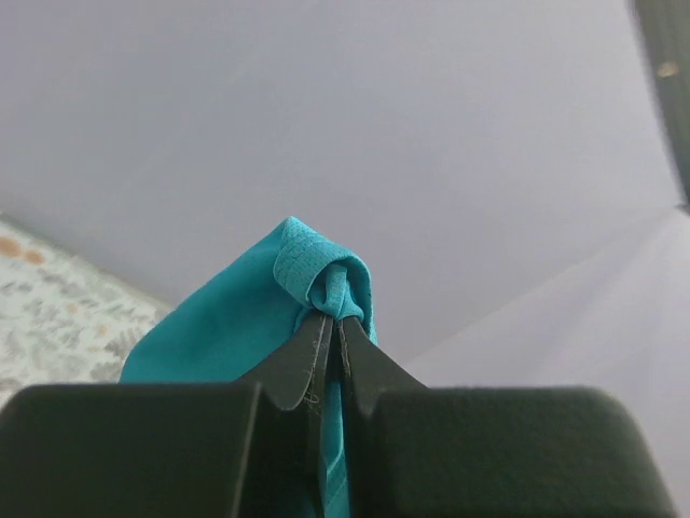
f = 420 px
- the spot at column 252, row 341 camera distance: 0.144 meters
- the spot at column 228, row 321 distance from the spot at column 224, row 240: 0.691 meters
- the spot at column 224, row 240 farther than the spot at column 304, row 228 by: 0.670 meters
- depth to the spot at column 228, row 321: 0.147 meters
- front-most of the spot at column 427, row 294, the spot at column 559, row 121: the spot at column 559, row 121
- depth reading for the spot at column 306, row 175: 0.750 meters
